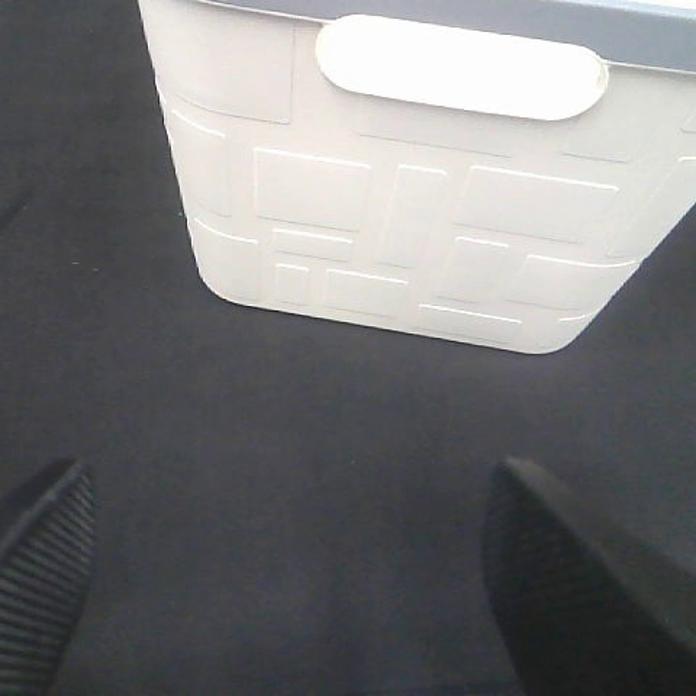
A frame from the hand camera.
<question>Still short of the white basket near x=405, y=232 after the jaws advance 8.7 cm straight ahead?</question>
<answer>Yes</answer>
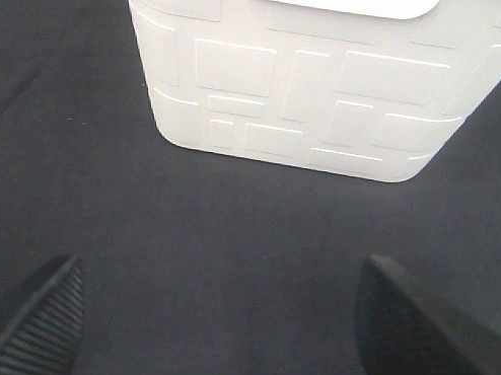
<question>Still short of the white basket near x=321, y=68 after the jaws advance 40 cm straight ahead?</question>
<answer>No</answer>
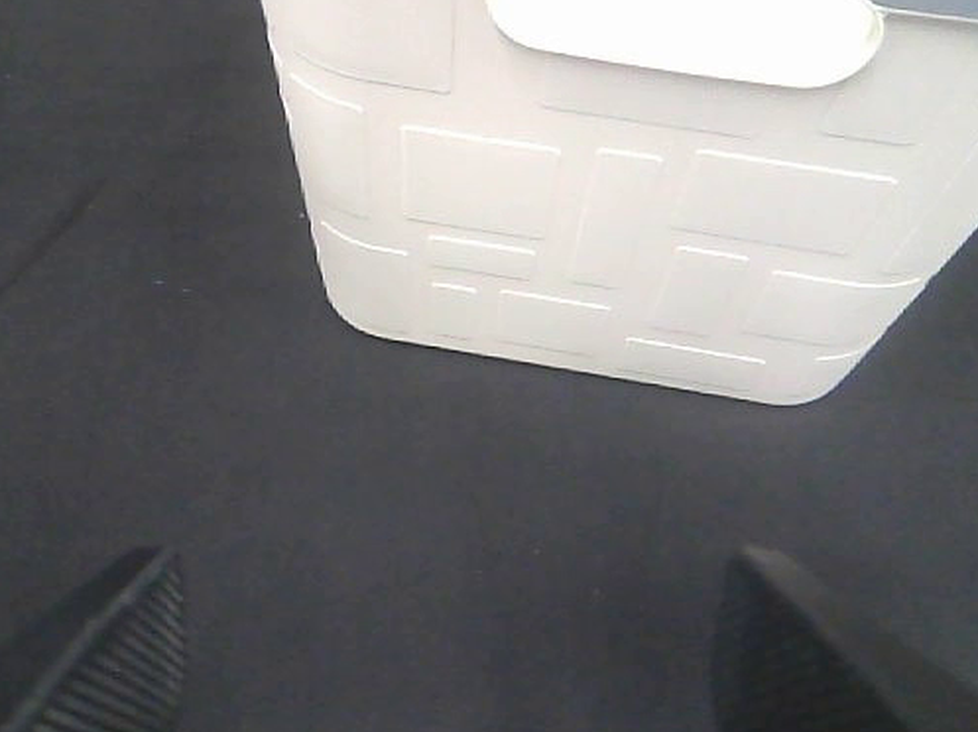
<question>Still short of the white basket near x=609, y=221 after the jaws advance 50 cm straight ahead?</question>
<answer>No</answer>
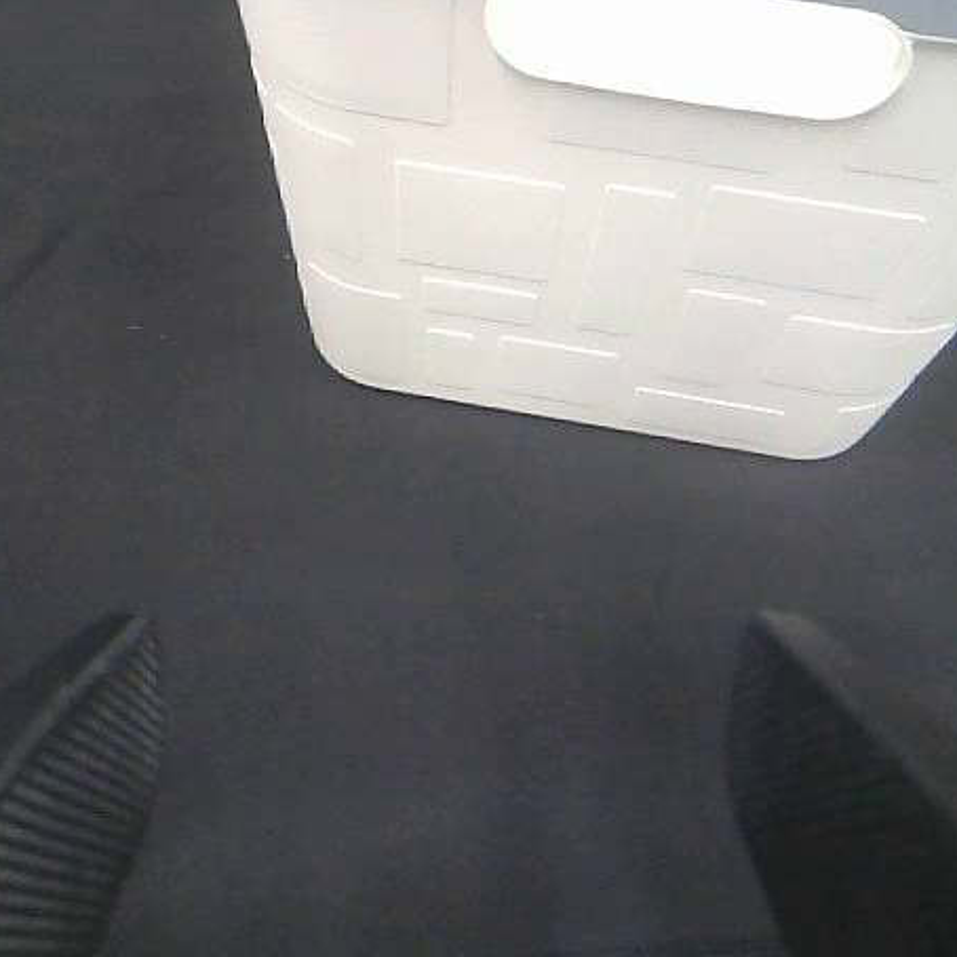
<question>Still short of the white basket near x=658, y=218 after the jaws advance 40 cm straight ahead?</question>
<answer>No</answer>
